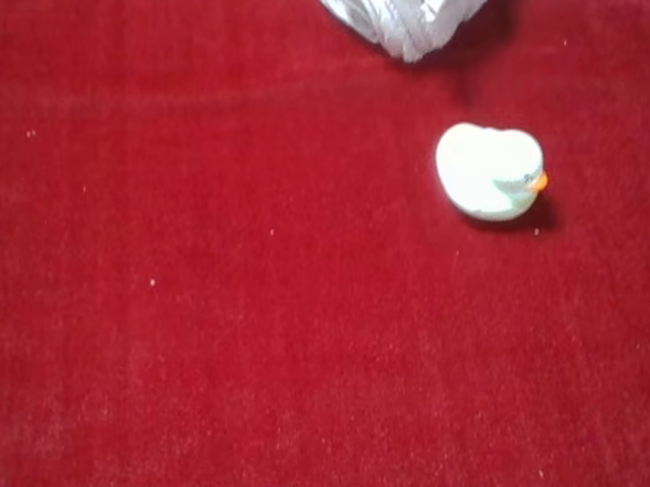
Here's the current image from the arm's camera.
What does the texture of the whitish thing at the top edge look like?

It looks crinkled and creased, with lots of folds.

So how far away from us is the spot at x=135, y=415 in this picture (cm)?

37.2

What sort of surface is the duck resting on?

It is resting on a red, fabric-like surface dotted with a few pale specks.

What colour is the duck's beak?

Orange

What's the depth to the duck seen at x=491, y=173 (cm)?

39.9

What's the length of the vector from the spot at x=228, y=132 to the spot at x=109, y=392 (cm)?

14.6

